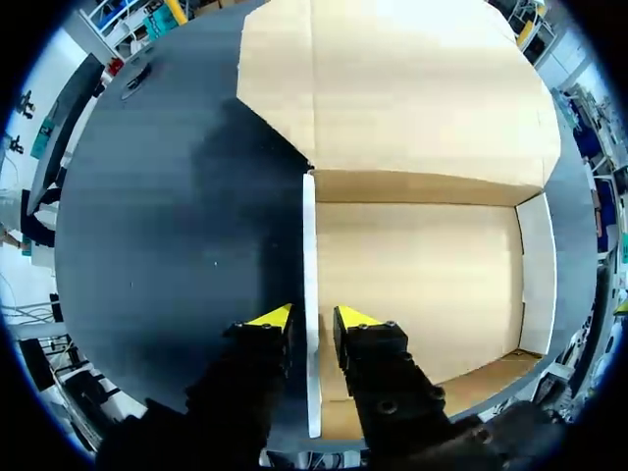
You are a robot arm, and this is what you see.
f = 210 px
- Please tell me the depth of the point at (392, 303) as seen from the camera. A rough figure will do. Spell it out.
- twelve centimetres
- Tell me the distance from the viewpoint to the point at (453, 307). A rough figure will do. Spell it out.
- eleven centimetres
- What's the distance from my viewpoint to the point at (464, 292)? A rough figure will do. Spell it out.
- eleven centimetres
